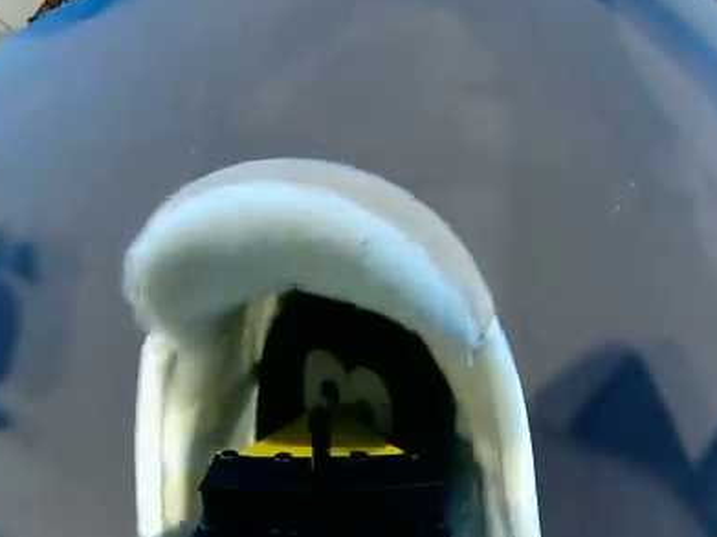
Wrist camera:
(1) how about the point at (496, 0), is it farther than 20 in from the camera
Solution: no
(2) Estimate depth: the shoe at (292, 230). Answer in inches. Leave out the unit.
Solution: 1.8
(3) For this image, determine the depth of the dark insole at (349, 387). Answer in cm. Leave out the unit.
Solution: 10.8
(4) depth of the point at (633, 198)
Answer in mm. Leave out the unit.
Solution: 166
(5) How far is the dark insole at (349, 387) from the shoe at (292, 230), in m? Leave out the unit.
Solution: 0.074
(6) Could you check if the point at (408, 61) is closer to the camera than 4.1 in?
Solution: no
